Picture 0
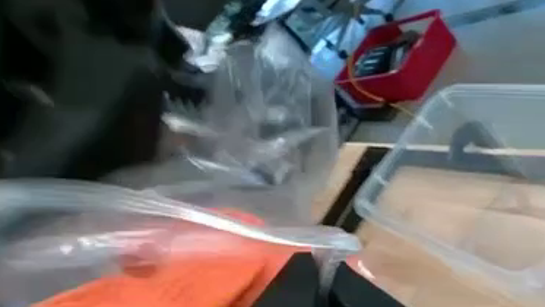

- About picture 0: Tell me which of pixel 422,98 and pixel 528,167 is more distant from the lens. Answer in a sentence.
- It's pixel 422,98.
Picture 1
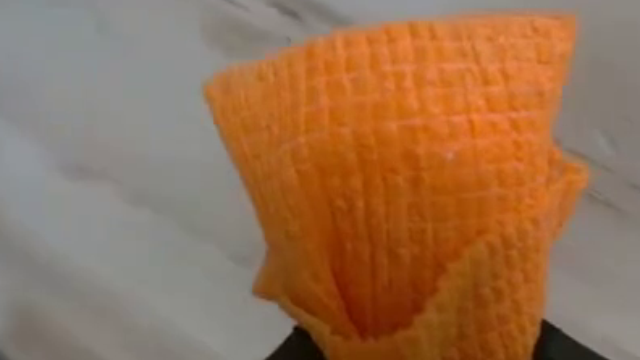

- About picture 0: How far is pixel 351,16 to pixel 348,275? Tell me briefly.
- Approximately 3595 millimeters.
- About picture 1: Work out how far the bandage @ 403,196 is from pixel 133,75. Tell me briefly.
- 136 millimeters
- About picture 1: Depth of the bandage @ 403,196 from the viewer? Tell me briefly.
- Around 67 millimeters.
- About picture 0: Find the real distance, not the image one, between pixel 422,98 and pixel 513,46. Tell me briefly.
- Looks like 444 millimeters.
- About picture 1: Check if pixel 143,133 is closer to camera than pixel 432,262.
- No
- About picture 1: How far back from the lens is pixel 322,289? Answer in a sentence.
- That's 71 millimeters.
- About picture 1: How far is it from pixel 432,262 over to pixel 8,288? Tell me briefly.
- 246 millimeters or so.
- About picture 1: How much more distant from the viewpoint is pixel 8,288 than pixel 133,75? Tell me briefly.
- Just about 75 millimeters.
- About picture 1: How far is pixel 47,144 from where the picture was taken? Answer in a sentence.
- It's 206 millimeters away.
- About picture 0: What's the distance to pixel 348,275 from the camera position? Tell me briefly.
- Somewhere near 91 millimeters.
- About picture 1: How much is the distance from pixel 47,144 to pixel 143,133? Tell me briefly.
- Around 49 millimeters, point to point.
